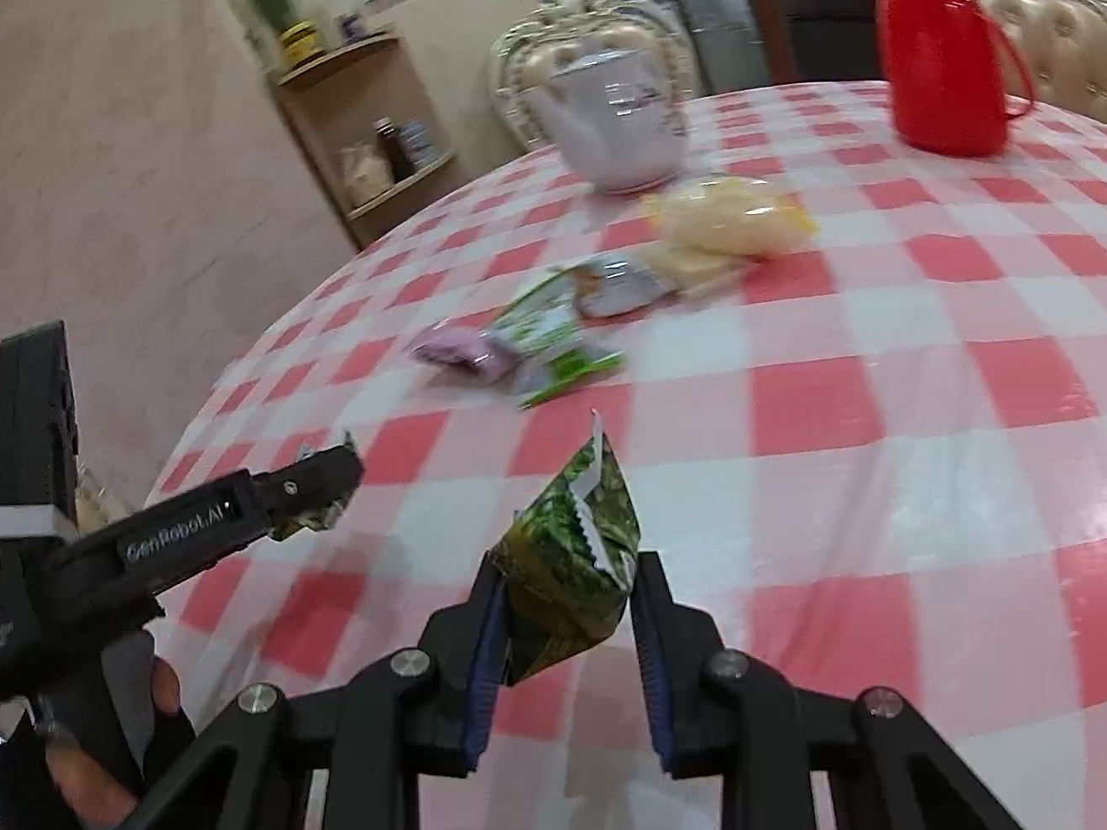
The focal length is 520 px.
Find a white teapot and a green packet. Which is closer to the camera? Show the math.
White teapot: at (613, 119), depth ≈ 40.6 cm
Green packet: at (566, 555), depth ≈ 9.8 cm
Comparison: 9.8 < 40.6
Closer: green packet
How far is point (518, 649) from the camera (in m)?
0.108
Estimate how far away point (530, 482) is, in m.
0.229
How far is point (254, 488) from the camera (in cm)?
15.0
